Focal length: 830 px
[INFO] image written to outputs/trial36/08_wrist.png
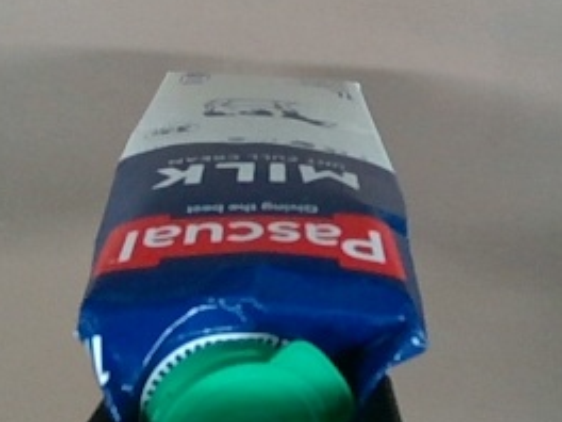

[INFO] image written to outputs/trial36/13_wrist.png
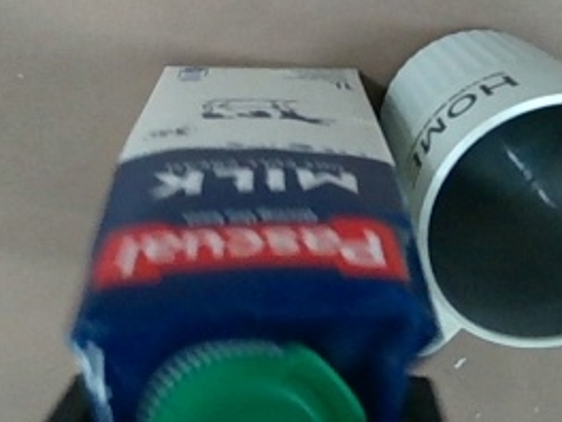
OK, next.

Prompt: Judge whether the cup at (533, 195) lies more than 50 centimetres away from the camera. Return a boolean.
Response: false

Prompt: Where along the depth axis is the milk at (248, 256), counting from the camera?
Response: 15.0 centimetres

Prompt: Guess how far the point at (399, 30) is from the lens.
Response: 30.1 centimetres

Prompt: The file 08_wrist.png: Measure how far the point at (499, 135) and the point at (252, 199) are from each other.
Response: 27.1 centimetres

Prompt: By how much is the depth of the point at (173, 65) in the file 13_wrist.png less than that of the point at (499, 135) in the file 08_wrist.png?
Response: 11.0 centimetres

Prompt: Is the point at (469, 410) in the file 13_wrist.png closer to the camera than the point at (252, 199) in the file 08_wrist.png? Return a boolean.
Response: false

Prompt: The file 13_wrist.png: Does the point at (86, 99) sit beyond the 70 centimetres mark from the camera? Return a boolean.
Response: false

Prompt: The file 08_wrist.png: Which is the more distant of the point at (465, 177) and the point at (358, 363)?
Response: the point at (465, 177)

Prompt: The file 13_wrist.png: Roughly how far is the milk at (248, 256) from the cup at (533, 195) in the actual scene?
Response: 15.5 centimetres

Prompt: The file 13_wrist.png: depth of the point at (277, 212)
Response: 16.7 centimetres

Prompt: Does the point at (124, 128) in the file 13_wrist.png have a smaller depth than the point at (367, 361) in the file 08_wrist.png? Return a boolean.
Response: false

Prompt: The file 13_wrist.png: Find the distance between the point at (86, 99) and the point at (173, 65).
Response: 3.5 centimetres

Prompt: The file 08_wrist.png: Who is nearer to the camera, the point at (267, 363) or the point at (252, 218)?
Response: the point at (267, 363)

